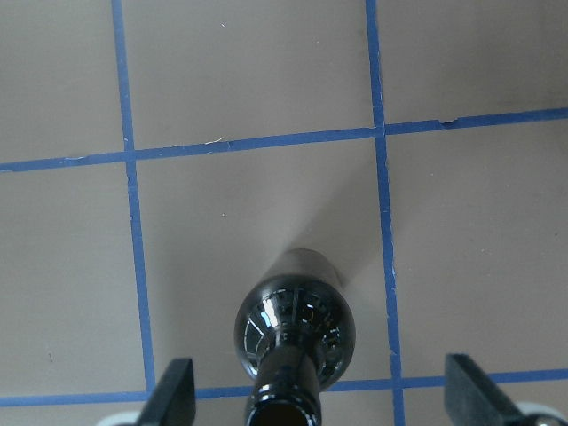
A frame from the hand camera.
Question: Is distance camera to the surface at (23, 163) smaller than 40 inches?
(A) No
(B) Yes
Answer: B

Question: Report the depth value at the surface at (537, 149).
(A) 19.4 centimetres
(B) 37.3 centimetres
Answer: B

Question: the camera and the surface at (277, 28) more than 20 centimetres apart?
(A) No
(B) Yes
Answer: B

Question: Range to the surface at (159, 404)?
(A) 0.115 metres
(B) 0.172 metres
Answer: A

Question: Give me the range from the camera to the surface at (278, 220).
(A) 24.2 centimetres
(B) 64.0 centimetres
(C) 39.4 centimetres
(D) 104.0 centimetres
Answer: C

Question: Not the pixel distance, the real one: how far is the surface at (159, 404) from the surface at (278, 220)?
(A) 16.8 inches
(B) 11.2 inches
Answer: B

